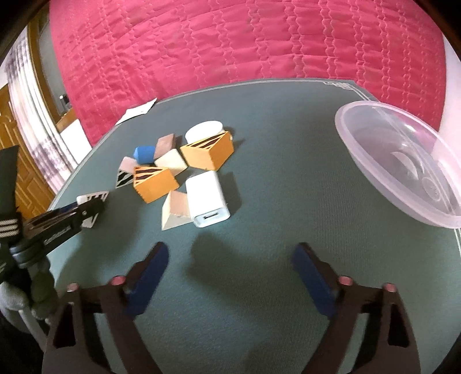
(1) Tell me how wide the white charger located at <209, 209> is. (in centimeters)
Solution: Roughly 3.0 cm.
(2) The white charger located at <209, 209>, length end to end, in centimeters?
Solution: Roughly 4.7 cm.
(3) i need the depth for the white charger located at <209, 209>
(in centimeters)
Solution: Roughly 13.8 cm.
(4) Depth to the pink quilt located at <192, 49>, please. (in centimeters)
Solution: Roughly 39.1 cm.
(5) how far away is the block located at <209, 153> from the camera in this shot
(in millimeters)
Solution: Roughly 176 mm.
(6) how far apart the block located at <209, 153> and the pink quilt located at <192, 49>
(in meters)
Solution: Roughly 0.456 m.
